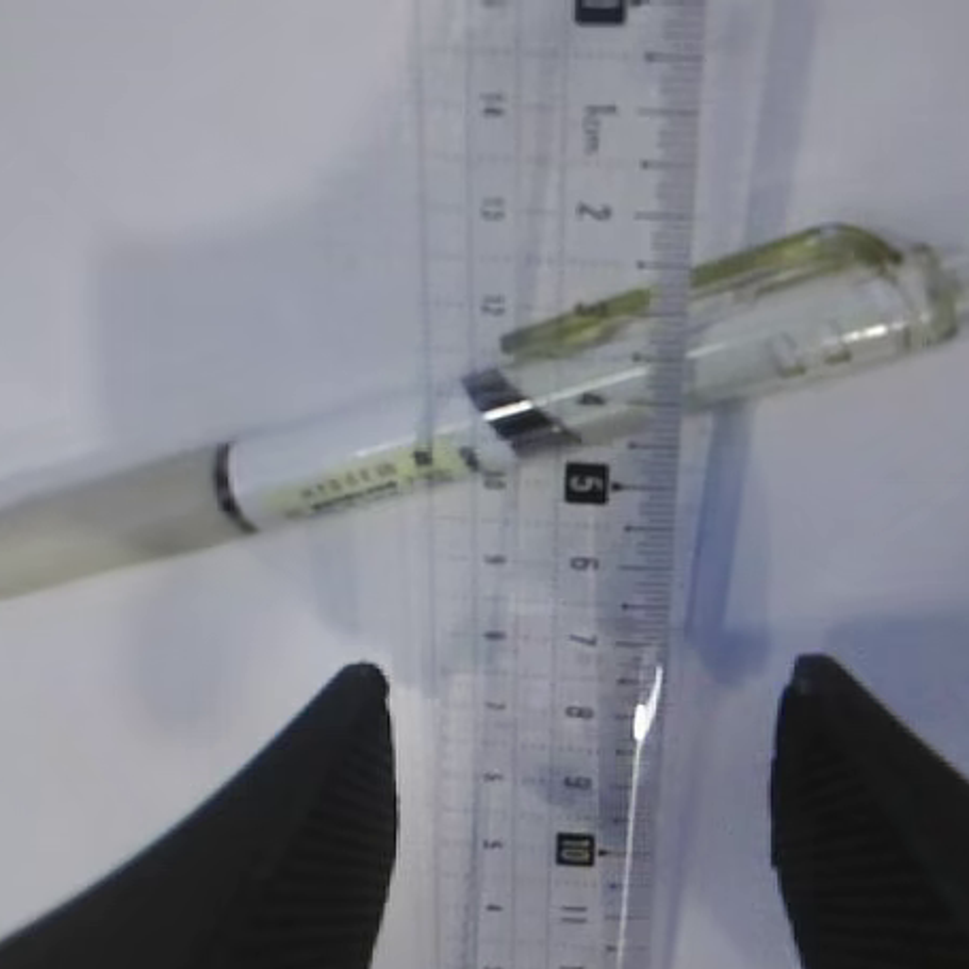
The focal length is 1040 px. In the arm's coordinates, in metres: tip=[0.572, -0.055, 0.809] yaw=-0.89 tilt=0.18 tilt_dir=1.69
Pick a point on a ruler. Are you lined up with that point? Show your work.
Ruler: at (554, 107)
Spot straight below the gripper: (584, 656)
Gap right in the image ≈ -0.004 m
Gap up in the image ≈ 0.064 m
Image right, in the arm's axes = (cos(yaw), sin(yaw)) = (cos(-0.89), sin(-0.89)) = (0.629, -0.777)
Image up, in the arm's axes = (-sin(yaw), cos(yaw)) = (0.777, 0.629)
Move = gap right × image right + gap up × image up = -0.004 × (0.629, -0.777) + 0.064 × (0.777, 0.629) = (0.047, 0.043) m
New position = tip + move = (0.572, -0.055) + (0.047, 0.043) = (0.619, -0.012) m
Distance to move = √(0.047² + 0.043²) = 0.064 m
Lined up (within 0.02 m)? 0.064 ≥ 0.02, so no
